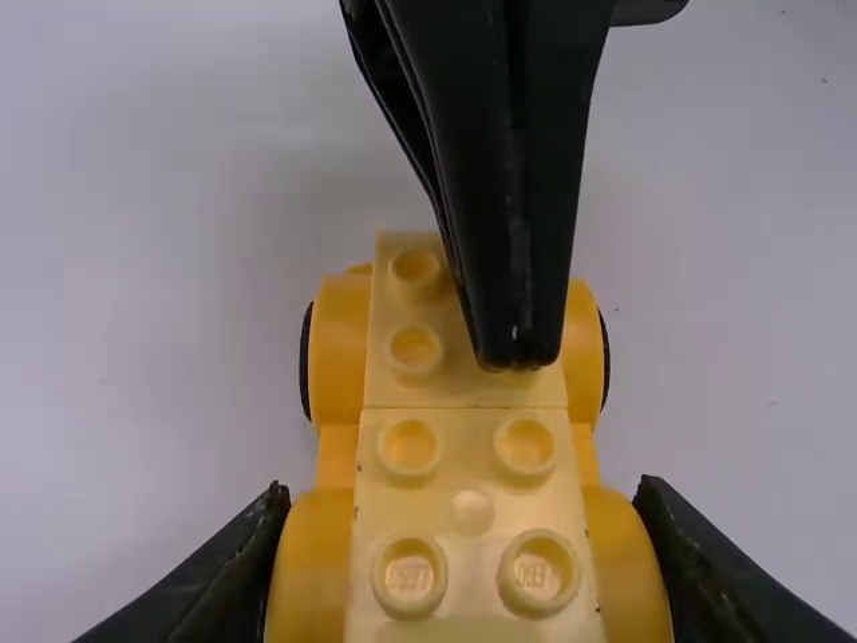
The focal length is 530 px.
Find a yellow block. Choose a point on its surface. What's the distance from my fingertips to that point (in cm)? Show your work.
Where the fingertips would meet: pixel (442, 516), depth ≈ 9.5 cm
Yellow block: pixel (472, 543), depth ≈ 6.9 cm
Ahead = object depth − fingertip depth = 6.9 − 9.5 = -2.6 cm
Right of the fingertips ≈ 0.4 cm
Down from the fingertips ≈ -0.6 cm
Total distance = √(ahead² + right² + down²) = √((-2.6)² + 0.4² + (-0.6)²) = 2.7 cm
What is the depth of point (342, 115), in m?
0.194
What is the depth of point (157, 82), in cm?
20.4
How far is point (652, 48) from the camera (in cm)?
23.1
